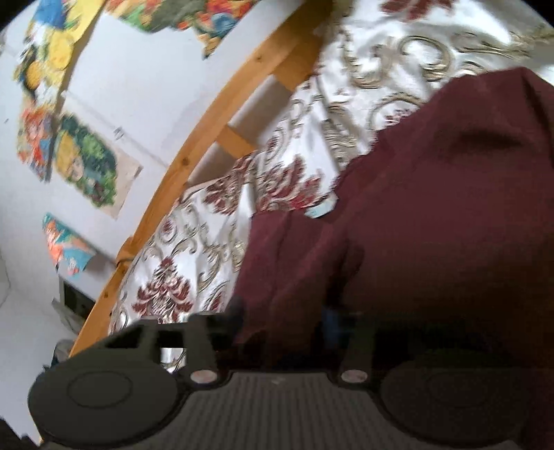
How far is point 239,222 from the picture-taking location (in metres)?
0.37

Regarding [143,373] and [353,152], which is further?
[353,152]

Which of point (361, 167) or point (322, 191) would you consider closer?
point (361, 167)

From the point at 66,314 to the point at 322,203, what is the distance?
1.61 meters

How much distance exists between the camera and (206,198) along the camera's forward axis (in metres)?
0.55

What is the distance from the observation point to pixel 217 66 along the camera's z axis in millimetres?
462

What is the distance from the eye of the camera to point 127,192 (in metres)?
0.68

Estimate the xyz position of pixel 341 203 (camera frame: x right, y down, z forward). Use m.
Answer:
(0.054, -0.034, 0.225)

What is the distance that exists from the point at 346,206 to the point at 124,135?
0.66m

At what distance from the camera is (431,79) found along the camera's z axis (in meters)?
0.15

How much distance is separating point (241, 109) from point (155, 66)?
0.26 meters

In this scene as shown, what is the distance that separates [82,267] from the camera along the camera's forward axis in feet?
2.31

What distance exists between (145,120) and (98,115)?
168 mm

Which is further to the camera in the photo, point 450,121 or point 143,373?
point 450,121

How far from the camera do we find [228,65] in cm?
46.0

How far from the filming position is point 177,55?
442mm

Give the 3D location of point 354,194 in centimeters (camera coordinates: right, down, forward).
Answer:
(6.2, -3.9, 20.7)

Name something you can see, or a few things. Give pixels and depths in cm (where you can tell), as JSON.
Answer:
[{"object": "small pale label", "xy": [320, 209], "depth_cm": 24.5}, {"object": "maroon garment", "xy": [433, 225]}]
